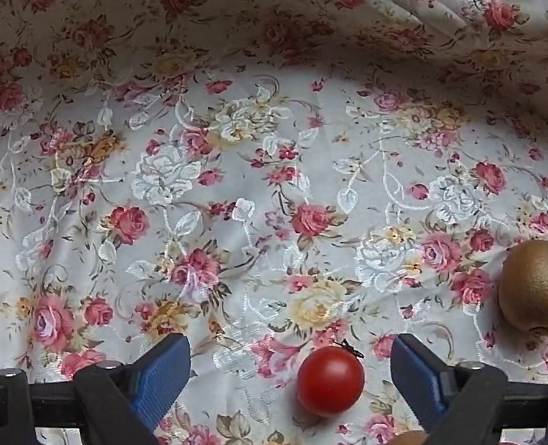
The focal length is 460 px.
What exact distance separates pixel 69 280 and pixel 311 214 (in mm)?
152

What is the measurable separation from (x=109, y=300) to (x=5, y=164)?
135 mm

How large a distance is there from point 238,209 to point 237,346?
0.267 ft

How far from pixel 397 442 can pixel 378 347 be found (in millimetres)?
59

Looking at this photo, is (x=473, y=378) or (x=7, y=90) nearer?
(x=473, y=378)

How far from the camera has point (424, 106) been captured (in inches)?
12.97

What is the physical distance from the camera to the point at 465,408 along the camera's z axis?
78 mm

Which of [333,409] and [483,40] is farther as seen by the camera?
[483,40]

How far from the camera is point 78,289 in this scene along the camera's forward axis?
247 mm

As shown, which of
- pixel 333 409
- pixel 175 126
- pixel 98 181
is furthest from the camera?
pixel 175 126

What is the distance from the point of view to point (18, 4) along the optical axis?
0.28m

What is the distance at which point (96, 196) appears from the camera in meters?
0.27

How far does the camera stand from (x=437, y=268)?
0.27 metres

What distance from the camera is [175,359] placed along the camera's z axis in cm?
13.0

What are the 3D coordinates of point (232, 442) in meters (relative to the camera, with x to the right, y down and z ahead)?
(-0.023, 0.116, 0.222)

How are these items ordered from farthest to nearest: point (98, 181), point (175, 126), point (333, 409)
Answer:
point (175, 126), point (98, 181), point (333, 409)

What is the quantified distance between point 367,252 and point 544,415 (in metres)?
0.19

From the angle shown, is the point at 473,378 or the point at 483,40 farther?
the point at 483,40

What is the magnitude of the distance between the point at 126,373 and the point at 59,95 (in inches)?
11.51

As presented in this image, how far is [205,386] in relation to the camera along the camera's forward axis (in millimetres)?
230

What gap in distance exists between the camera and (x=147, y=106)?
1.034 feet

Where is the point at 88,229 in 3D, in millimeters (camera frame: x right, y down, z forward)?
(-113, 4, 264)

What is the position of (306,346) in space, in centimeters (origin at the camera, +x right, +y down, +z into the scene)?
(1.8, 6.9, 24.8)
